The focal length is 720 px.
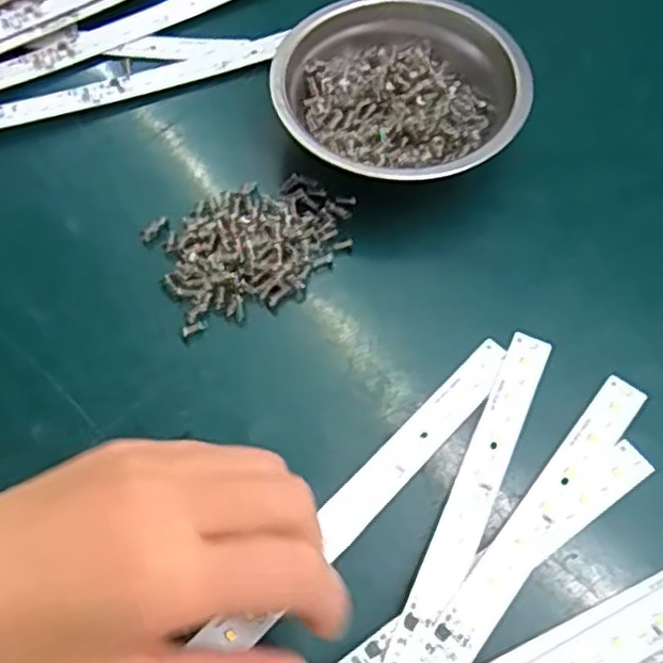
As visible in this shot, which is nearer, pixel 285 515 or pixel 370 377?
pixel 285 515

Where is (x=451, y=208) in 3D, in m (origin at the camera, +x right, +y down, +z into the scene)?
(0.061, -0.063, 0.373)

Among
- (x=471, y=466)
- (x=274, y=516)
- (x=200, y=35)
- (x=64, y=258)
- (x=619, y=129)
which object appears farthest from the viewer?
(x=200, y=35)

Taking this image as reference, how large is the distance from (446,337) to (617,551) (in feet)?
0.375

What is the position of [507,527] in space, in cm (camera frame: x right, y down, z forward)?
(7.0, 7.8, 29.5)

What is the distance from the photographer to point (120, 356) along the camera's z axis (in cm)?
34.0

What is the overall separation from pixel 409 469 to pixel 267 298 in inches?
4.20

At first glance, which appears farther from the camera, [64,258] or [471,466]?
[64,258]

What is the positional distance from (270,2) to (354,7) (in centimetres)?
8.1

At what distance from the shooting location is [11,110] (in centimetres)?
40.3

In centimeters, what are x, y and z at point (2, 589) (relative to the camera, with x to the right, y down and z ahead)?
(-9.2, 7.2, 19.7)

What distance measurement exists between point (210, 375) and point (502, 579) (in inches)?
6.06

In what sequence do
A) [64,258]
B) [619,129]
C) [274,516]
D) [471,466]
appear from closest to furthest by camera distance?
[274,516], [471,466], [64,258], [619,129]

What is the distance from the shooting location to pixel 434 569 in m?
0.286

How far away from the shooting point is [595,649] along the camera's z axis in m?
0.277

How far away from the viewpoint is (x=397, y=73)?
395 millimetres

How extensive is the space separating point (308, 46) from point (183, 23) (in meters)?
0.101

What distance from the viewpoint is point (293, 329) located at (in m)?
0.346

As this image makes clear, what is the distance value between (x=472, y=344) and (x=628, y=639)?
13.3 centimetres

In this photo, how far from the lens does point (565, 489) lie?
0.307 meters

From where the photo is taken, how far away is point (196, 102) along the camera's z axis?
0.414 metres

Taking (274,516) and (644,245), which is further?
(644,245)

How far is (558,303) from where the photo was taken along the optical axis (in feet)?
1.153
